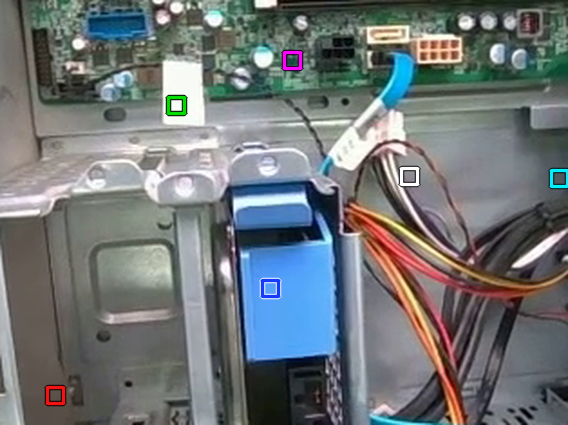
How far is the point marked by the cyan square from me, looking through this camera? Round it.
Approx. 33 centimeters.
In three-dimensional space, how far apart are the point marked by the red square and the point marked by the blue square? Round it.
Approx. 16 centimeters.
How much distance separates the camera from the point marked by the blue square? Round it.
Approx. 16 centimeters.
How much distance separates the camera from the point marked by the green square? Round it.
Approx. 24 centimeters.
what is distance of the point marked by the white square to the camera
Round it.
Approx. 32 centimeters.
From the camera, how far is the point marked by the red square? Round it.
Approx. 28 centimeters.
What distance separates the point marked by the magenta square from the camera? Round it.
Approx. 29 centimeters.
